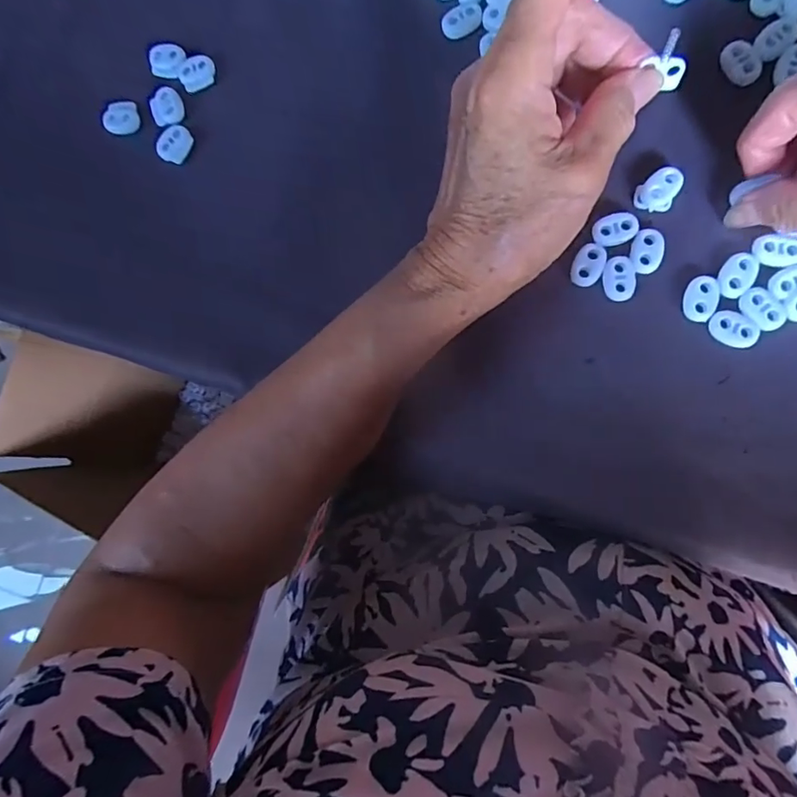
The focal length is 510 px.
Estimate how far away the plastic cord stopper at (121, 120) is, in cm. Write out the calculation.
Edge pixels: (101, 120), (141, 120)
Physical size ≈ 2.5 cm
Size in the image = 141 - 101 = 40 px
Depth = focal length × physical size / size in the image = 510 × 2.5 / 40 = 31.9 cm
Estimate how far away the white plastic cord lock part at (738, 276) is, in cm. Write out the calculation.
Edge pixels: (737, 253), (737, 298)
Physical size ≈ 2.2 cm
Size in the image = 298 - 253 = 45 px
Depth = focal length × physical size / size in the image = 510 × 2.2 / 45 = 24.9 cm
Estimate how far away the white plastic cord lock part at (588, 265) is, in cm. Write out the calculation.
Edge pixels: (597, 244), (579, 287)
Physical size ≈ 2.4 cm
Size in the image = √((597 - 579)² + (287 - 244)²) = 47 px
Depth = focal length × physical size / size in the image = 510 × 2.4 / 47 = 26.0 cm
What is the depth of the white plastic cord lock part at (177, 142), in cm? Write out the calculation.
Edge pixels: (175, 124), (175, 164)
Physical size ≈ 2.4 cm
Size in the image = 164 - 124 = 40 px
Depth = focal length × physical size / size in the image = 510 × 2.4 / 40 = 30.6 cm
